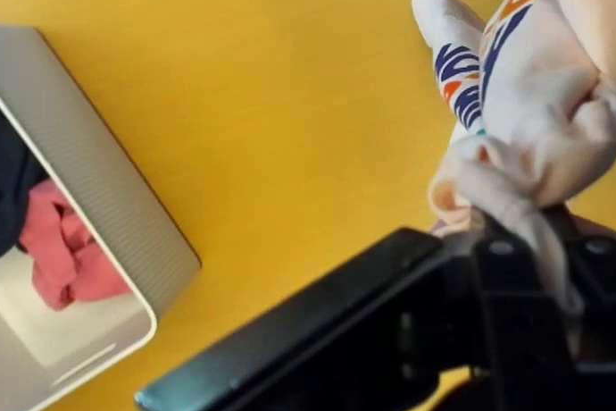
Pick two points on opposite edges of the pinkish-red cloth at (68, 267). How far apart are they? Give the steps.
Physical span ≈ 12.8 cm
Edge pixels: (27, 206), (91, 301)
Span in pixels = √((91 − 27)² + (301 − 206)²) = 115 px
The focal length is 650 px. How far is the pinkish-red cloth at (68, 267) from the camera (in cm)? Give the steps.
Distance = focal length × physical span / span in pixels = 650 × 12.8 / 115 = 72.3 cm
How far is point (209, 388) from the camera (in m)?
0.089
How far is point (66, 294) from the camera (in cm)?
75.4
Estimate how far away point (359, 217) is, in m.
0.799
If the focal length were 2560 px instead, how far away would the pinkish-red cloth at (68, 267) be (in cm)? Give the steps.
Distance = focal length × physical span / span in pixels = 2560 × 12.8 / 115 = 284.9 cm
